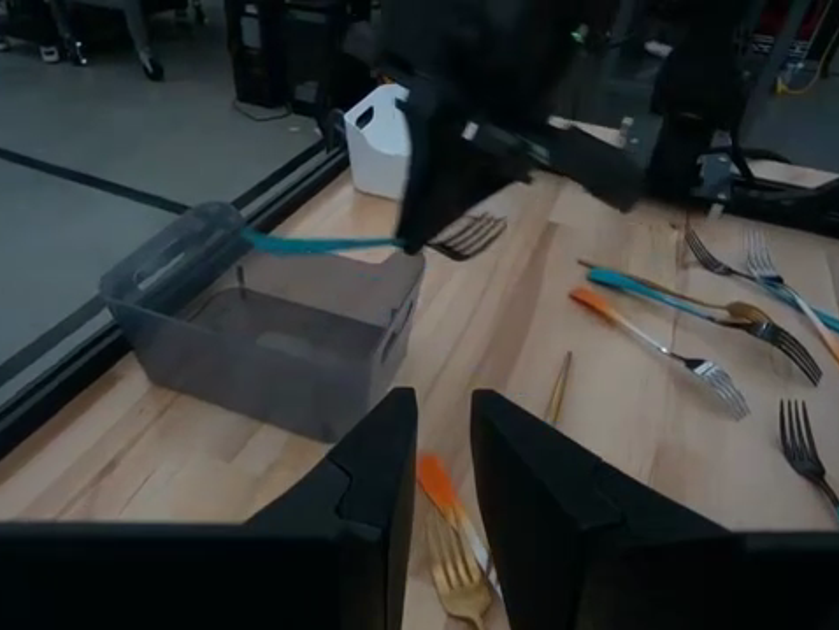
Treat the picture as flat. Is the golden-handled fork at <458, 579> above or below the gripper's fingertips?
Below.

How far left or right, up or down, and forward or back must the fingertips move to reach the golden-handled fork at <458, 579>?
Right by 2.3 cm, down by 18.6 cm, forward by 14.9 cm.

